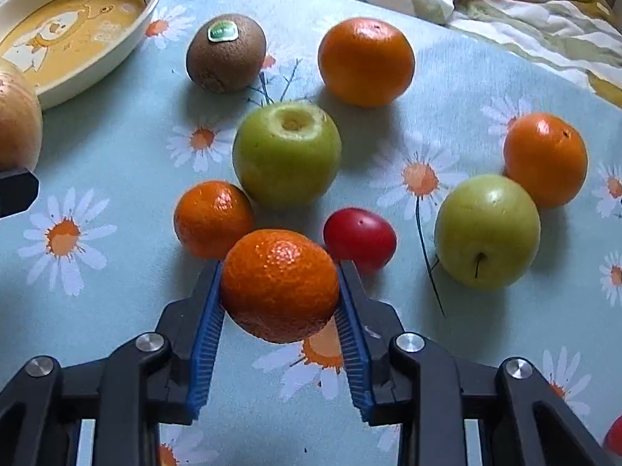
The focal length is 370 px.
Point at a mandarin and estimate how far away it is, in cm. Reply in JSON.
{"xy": [280, 284], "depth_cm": 9.6}
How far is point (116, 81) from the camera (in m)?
0.246
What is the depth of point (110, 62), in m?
0.222
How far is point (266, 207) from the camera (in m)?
0.195
